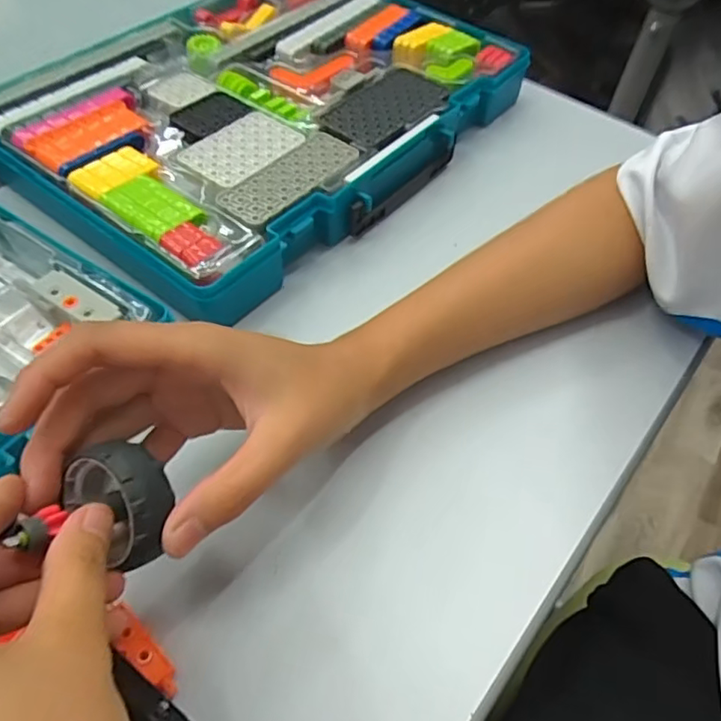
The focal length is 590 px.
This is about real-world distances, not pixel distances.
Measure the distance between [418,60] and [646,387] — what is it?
0.32 meters

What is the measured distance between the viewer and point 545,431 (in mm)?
328

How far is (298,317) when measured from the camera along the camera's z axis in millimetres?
376

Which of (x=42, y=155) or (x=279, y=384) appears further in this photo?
(x=42, y=155)

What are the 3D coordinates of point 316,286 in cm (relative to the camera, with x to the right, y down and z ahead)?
(-2.8, -4.7, 38.3)

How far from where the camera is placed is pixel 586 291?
1.134 ft

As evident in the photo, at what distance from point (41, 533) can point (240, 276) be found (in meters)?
0.18

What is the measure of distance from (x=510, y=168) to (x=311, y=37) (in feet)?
0.64

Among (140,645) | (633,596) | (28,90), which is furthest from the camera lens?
(28,90)

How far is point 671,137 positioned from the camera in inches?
13.54

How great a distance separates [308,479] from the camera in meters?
0.30

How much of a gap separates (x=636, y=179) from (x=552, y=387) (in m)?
0.13

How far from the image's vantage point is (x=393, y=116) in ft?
1.44

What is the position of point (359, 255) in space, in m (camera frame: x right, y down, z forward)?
(0.000, -0.071, 0.407)

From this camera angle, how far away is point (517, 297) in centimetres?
33.0

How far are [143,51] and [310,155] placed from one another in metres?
0.18

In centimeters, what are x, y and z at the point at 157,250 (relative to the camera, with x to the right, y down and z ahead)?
(-11.6, -6.2, 34.6)

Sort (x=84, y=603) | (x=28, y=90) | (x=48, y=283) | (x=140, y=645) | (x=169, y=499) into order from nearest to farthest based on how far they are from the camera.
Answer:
(x=84, y=603)
(x=169, y=499)
(x=140, y=645)
(x=48, y=283)
(x=28, y=90)

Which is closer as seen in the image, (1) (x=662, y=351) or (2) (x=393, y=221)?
(1) (x=662, y=351)

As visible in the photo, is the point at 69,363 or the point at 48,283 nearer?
the point at 69,363

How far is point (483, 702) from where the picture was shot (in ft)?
0.81

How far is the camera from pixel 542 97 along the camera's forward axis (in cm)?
52.4

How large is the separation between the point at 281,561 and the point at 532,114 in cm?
42.3
